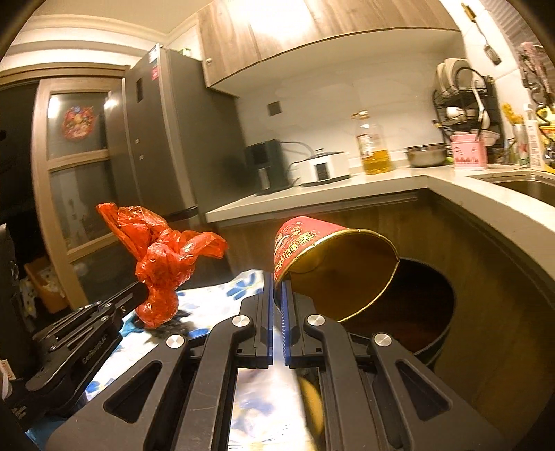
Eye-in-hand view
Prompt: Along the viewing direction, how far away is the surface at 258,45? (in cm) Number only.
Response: 84.8

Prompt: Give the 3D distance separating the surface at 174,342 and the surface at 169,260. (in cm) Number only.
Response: 12.6

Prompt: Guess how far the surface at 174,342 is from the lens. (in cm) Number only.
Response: 6.5

